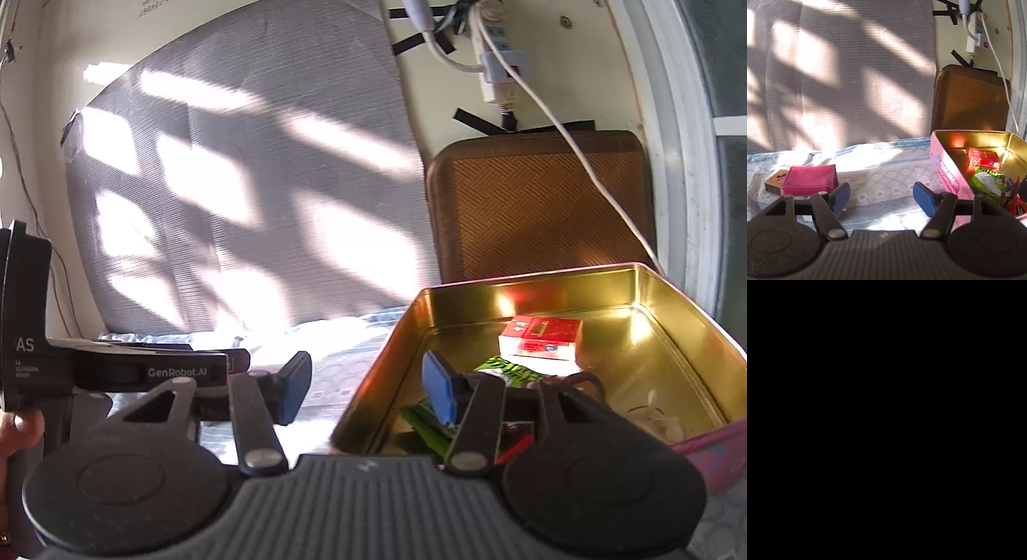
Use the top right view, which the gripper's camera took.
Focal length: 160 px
further back: the surface at (778, 147) or the patterned sheet near (880, 179) = surface at (778, 147)
the surface at (839, 30) depth estimate (cm) = 31
the surface at (788, 39) depth from viewpoint (cm) = 29
viewer distance to the surface at (768, 53) (cm) = 29
depth of the surface at (867, 165) (cm) = 38
